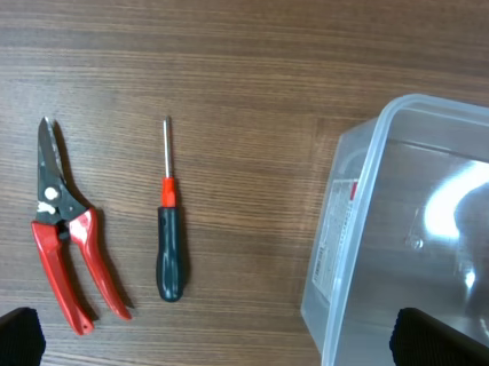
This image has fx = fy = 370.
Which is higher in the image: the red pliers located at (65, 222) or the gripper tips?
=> In the image, the red pliers located at (65, 222) appears higher than the gripper tips.
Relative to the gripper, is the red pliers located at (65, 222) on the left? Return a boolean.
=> true
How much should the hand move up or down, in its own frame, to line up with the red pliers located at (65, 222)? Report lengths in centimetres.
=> Move 7.7 cm down.
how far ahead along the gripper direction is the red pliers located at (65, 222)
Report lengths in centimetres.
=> Around 18.4 cm to go.
